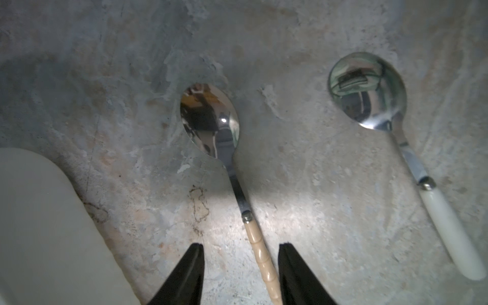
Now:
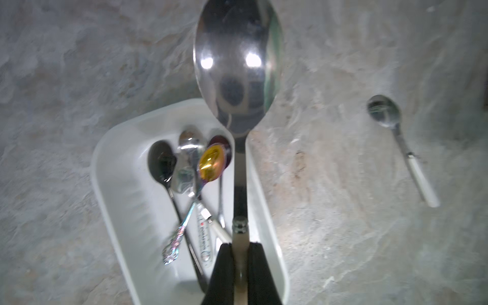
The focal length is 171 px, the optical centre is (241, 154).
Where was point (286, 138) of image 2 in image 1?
[167, 165]
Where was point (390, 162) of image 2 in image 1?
[380, 194]
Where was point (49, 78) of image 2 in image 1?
out of view
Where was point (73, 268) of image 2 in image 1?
out of view
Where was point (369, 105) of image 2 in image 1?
[335, 77]
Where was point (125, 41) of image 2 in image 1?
out of view
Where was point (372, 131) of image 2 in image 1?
[343, 133]
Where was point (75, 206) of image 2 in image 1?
out of view
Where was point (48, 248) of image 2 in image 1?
out of view
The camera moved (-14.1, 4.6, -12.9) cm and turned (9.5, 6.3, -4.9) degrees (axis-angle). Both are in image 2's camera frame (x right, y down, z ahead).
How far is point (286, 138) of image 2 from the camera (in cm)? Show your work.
Match in image 1: (167, 165)
Lens distortion: small
With the camera's turn undone = (167, 165) rotated by (-9.5, -6.3, 4.9) degrees = (139, 188)
Disparity in x = 139 − 286 = -147 px
Pixels from centre = 139 − 241 = -102 px
Depth = (focal length × move right − pixels from centre × move ahead) / disparity = (171 × (-14.1) − (-102) × (-12.9)) / (-147) = (-2411.1 − 1315.8) / (-147) = -3726.9 / (-147) = 25.4 cm
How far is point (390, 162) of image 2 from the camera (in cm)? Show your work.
Match in image 1: (380, 194)
Lens distortion: small
With the camera's turn undone = (380, 194) rotated by (-9.5, -6.3, 4.9) degrees = (353, 232)
Disparity in y = 232 − 162 = 70 px
Pixels from centre = 232 − 154 = 78 px
Depth = (focal length × move down − pixels from centre × move ahead) / disparity = (171 × 4.6 − 78 × (-12.9)) / 70 = (786.6 − (-1006.2)) / 70 = 1792.8 / 70 = 25.6 cm
